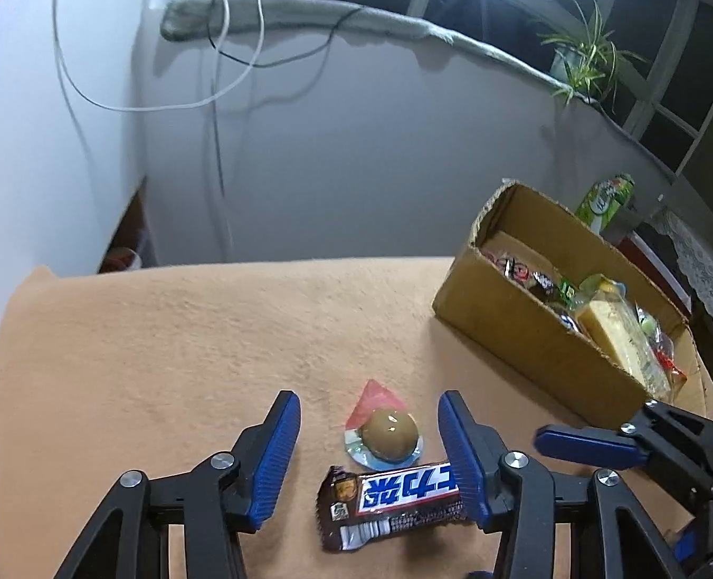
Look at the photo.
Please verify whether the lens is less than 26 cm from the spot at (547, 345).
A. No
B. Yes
B.
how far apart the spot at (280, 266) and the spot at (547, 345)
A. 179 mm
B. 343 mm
A.
